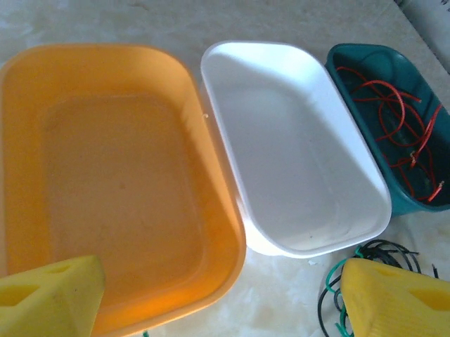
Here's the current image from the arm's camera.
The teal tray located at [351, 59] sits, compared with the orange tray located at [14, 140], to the right in the photo.
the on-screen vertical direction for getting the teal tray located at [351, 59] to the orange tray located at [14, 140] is down
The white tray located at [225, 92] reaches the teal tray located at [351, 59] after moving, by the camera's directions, 0.186 m right, 0.062 m up and 0.044 m forward.
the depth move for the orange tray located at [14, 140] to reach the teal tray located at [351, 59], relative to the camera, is farther
